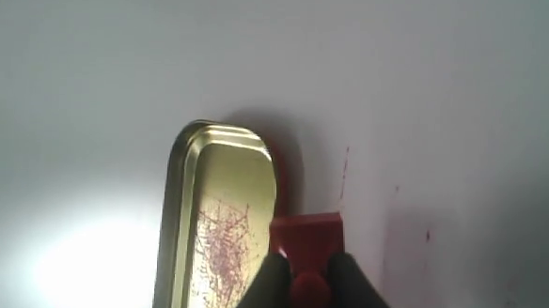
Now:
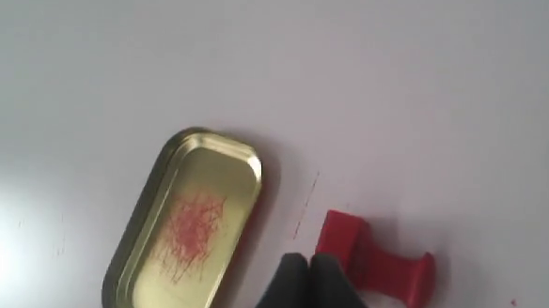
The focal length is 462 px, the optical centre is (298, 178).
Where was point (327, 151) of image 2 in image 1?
[355, 110]
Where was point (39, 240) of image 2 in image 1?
[98, 285]
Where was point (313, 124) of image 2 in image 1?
[328, 75]
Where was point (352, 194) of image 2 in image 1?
[403, 168]
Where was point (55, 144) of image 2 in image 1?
[89, 176]
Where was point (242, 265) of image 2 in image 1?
hidden
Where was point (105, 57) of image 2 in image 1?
[107, 66]
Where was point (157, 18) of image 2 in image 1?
[139, 0]
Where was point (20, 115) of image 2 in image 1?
[59, 153]
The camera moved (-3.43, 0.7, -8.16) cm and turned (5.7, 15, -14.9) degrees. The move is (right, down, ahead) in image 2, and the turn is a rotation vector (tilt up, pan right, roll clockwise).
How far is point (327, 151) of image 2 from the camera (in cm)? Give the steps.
Match in image 1: (355, 110)
Lens distortion: small
With the camera's turn undone = (355, 110) rotated by (-5.7, -15, 14.9) degrees = (244, 157)
Parallax in x = 244 - 327 = -83 px
Pixels from centre = 244 - 298 = -54 px
Depth = (focal length * move right - pixels from centre * move ahead) / parallax = (462 * (-3.43) - (-54) * (-8.16)) / (-83) = (-1584.66 - 440.64) / (-83) = -2025.3 / (-83) = 24.4 cm
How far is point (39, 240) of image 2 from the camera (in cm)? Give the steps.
Match in image 1: (98, 285)
Lens distortion: small
With the camera's turn undone = (98, 285) rotated by (-5.7, -15, 14.9) degrees = (-109, 274)
Parallax in x = -109 - 39 = -148 px
Pixels from centre = -109 - 298 = -407 px
Depth = (focal length * move right - pixels from centre * move ahead) / parallax = (462 * (-3.43) - (-407) * (-8.16)) / (-148) = (-1584.66 - 3321.12) / (-148) = -4905.78 / (-148) = 33.1 cm
